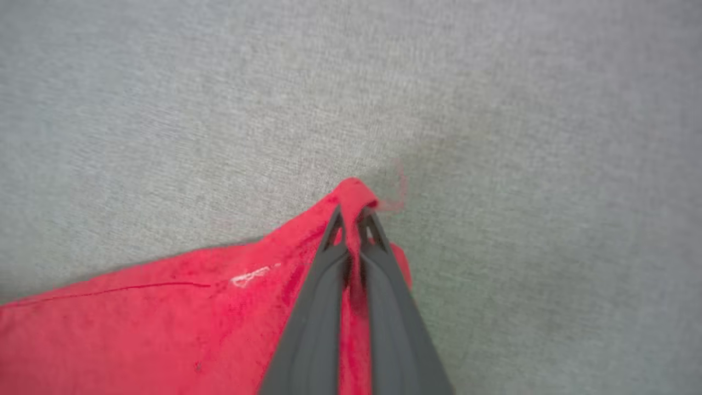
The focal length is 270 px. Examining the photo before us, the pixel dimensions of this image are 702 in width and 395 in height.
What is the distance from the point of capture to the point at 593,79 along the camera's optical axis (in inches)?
5.24

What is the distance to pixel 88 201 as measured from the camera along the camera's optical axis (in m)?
0.150

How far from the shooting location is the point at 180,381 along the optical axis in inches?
5.29

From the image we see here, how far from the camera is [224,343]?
13.0 cm

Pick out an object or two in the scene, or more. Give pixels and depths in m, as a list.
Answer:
- garment [165, 328]: 0.135 m

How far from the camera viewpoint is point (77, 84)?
15.3cm

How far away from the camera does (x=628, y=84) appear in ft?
0.434

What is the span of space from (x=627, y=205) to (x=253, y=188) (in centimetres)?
19.1

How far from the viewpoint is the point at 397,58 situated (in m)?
0.140

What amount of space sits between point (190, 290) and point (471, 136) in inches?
6.39

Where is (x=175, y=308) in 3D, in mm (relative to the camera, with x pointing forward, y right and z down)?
(135, -89, 59)

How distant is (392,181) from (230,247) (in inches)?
3.60

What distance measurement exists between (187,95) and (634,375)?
0.922 feet

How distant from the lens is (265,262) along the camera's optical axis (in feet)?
0.422

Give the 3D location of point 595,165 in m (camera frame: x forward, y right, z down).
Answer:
(0.131, 0.123, -0.014)
